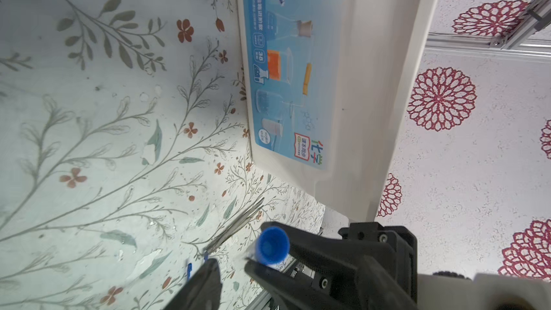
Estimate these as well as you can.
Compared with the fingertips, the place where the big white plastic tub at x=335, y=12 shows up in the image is higher.
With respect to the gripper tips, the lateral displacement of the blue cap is 0.010 m left.
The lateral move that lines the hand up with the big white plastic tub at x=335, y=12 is 0.035 m right.
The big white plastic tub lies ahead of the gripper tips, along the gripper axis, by 0.126 m.
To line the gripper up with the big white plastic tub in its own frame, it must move 0.098 m up.
